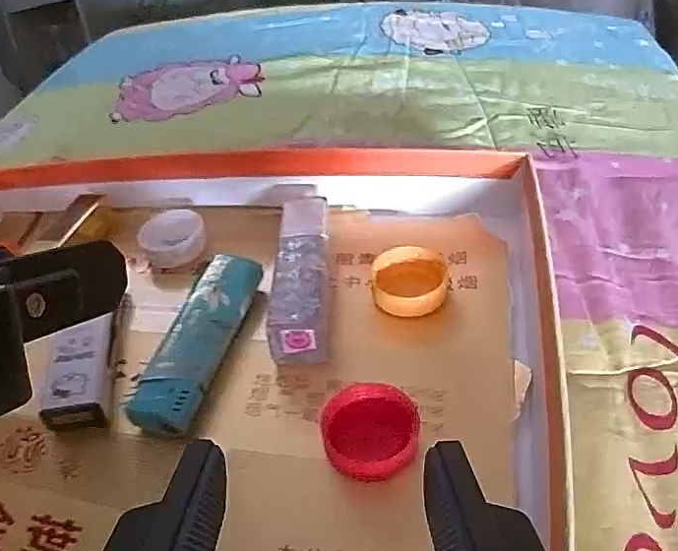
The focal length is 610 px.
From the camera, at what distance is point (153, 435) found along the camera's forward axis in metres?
0.197

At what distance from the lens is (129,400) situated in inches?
7.62

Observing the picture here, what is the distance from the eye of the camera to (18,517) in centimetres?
17.8

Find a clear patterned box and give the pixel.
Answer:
[302,285]

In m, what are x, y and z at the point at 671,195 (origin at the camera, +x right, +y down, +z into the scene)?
(0.170, -0.042, 0.276)

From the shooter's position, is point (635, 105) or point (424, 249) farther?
point (635, 105)

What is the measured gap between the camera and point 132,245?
28.3 centimetres

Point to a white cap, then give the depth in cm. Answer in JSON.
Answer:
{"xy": [171, 236], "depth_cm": 26.9}

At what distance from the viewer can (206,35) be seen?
51.4 centimetres

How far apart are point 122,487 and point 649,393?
7.33 inches

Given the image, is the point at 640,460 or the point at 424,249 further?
the point at 424,249

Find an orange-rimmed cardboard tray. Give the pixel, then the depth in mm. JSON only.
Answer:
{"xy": [548, 315], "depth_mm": 188}

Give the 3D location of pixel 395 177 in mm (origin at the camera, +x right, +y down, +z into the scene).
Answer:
(25, -43, 267)

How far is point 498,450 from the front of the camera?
0.183 m

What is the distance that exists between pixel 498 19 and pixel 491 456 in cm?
41.2

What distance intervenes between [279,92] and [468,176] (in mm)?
184

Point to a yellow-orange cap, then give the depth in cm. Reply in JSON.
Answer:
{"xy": [412, 282], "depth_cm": 23.2}

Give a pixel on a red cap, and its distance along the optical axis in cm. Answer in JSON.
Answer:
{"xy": [371, 433], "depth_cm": 18.7}

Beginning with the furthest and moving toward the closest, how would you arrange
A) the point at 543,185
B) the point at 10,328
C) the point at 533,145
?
1. the point at 533,145
2. the point at 543,185
3. the point at 10,328

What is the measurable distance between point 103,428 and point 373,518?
100 millimetres

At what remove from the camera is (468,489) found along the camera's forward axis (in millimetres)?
98

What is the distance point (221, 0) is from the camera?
5.806 ft

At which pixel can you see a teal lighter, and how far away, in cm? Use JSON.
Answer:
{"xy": [194, 344], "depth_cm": 21.0}
